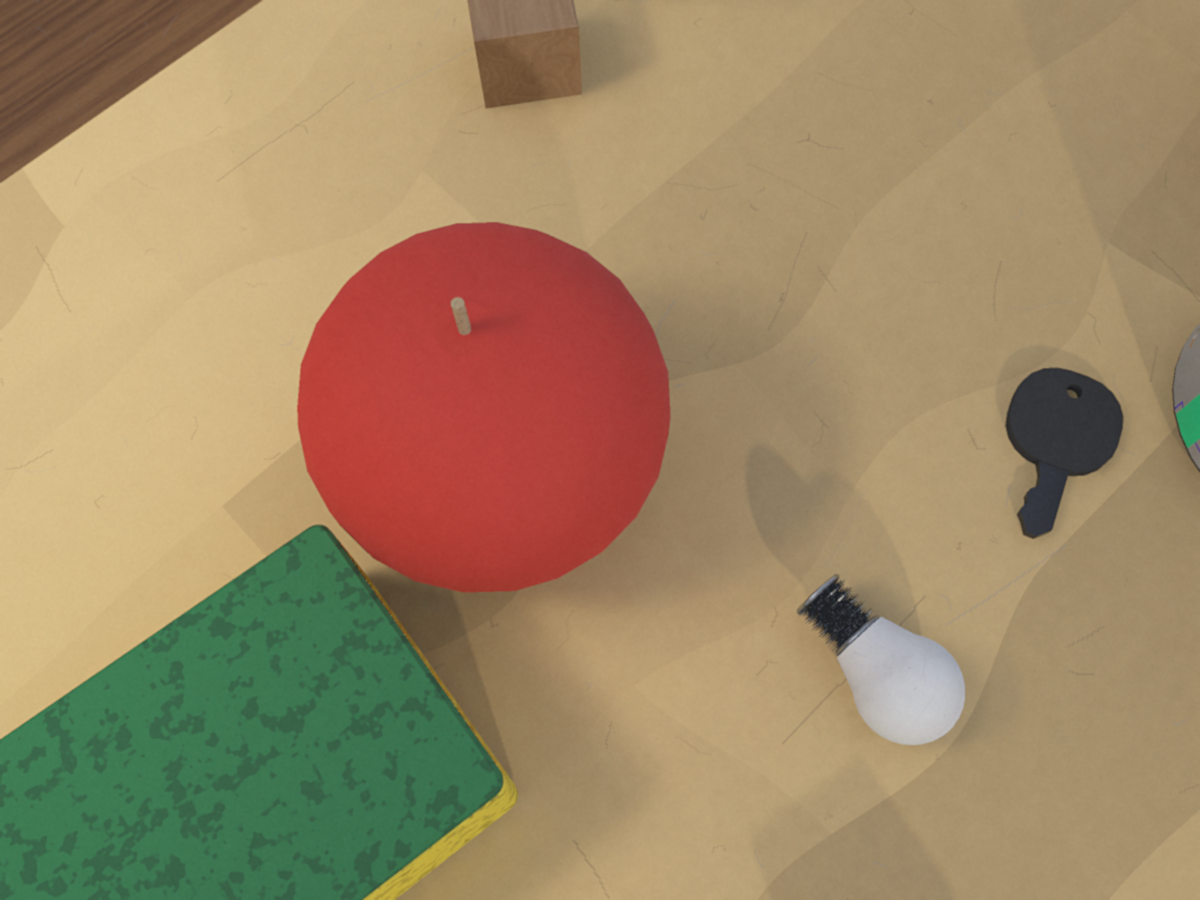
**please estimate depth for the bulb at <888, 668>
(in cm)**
24

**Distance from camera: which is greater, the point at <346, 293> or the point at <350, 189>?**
point at <350, 189>

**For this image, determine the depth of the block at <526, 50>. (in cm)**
31

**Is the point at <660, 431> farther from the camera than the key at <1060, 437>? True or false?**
False.

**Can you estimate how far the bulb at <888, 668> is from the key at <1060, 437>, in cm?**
8

